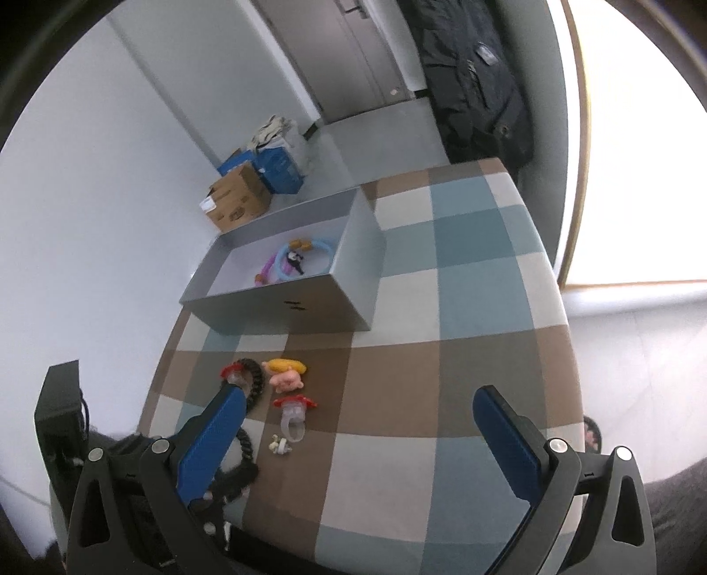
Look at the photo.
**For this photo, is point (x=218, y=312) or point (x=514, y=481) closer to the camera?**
Point (x=514, y=481).

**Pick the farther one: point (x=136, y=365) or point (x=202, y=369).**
Point (x=136, y=365).

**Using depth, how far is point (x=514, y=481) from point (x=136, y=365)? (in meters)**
About 1.182m.

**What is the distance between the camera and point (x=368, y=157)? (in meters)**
About 1.359m.

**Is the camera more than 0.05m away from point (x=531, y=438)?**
Yep.

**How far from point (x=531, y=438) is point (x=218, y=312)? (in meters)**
About 0.241m.

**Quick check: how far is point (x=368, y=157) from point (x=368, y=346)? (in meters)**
About 1.453m.

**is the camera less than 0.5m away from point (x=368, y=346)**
Yep.

